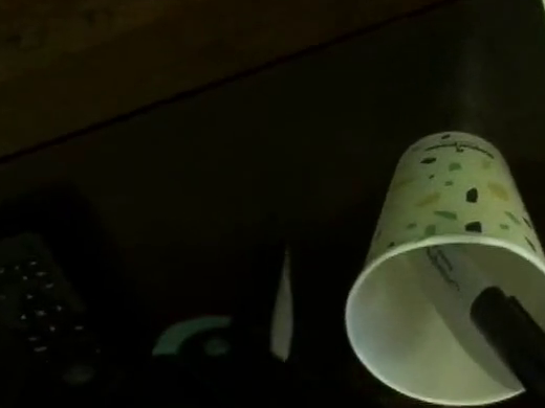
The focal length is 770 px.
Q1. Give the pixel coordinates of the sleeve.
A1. I can't spot any sleeve.

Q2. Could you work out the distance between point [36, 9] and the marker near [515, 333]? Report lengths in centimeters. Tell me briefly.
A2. Taking depth into account, point [36, 9] and the marker near [515, 333] are 27.0 centimeters apart.

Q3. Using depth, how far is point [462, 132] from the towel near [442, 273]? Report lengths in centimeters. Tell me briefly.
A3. I don't see the towel anywhere in the frame.

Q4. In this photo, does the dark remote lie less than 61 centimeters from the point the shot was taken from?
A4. Yes.

